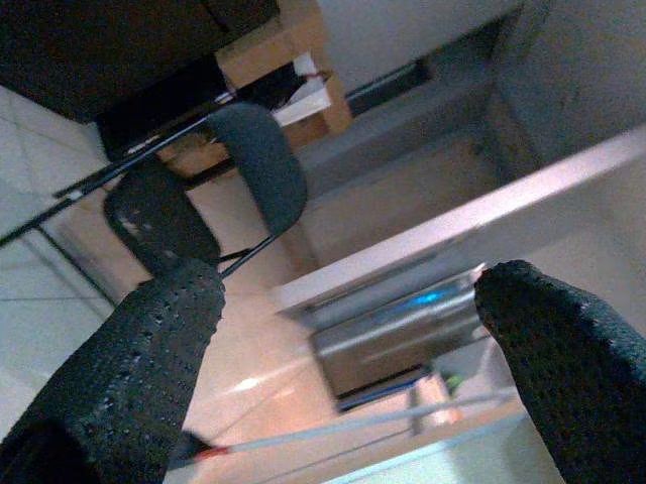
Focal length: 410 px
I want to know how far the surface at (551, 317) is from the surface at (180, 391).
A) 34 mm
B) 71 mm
B) 71 mm
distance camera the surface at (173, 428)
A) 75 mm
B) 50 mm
A) 75 mm
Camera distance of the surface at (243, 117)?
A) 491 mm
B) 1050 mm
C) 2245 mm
B) 1050 mm
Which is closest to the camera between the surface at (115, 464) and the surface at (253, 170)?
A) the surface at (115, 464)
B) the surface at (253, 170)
A) the surface at (115, 464)
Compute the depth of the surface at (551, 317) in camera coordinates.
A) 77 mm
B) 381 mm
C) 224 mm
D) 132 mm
A) 77 mm
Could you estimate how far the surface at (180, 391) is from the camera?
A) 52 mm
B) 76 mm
B) 76 mm
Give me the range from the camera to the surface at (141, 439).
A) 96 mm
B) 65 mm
B) 65 mm
